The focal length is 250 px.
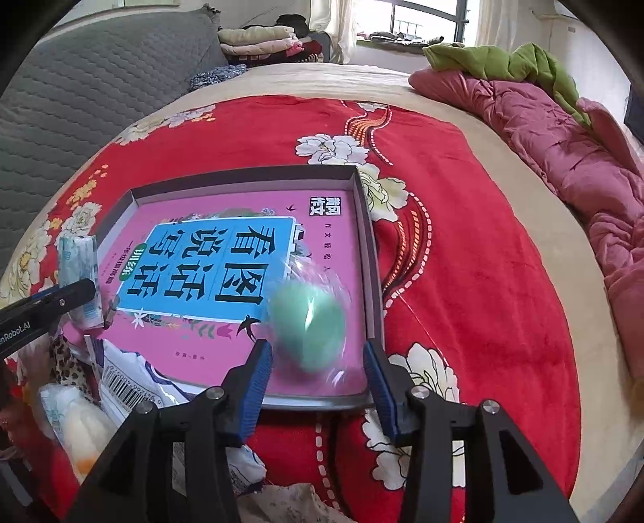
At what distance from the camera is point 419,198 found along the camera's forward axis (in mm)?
248

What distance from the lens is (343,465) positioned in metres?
0.11

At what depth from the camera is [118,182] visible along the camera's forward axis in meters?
0.30

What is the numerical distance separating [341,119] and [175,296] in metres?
0.39

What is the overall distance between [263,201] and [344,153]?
14.3cm

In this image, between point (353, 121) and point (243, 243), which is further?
point (353, 121)

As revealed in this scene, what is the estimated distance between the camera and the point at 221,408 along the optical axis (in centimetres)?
6.9

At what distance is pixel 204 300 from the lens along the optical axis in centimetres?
17.7

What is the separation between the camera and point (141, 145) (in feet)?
1.22

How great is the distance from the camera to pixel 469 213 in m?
0.24

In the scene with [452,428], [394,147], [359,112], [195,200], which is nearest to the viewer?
[452,428]

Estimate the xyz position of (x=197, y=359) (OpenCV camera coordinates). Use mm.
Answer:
(-84, 54, 149)

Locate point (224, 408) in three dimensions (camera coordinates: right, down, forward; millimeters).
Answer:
(-32, 42, 70)

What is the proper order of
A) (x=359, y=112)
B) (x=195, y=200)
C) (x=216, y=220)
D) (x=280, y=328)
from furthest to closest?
(x=359, y=112)
(x=195, y=200)
(x=216, y=220)
(x=280, y=328)

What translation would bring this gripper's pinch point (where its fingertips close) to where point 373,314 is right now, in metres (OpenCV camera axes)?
(0.032, -0.016, 0.021)

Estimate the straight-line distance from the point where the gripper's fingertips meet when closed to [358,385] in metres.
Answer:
0.04

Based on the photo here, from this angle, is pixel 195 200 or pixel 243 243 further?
pixel 195 200

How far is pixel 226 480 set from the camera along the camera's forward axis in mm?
46

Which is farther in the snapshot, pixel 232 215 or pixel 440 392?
pixel 232 215

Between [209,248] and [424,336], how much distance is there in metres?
0.19

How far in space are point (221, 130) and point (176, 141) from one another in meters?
0.09

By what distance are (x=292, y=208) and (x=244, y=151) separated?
0.536ft

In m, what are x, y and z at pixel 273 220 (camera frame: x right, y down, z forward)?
(-0.045, -0.059, 0.231)

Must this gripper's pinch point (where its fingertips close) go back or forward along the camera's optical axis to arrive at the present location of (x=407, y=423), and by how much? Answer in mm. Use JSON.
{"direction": "back", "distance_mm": 64}

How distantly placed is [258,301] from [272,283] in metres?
0.02

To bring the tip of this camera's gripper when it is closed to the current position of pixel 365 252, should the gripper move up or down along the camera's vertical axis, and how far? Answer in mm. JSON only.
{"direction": "up", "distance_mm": 59}

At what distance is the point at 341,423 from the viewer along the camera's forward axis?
13.0cm
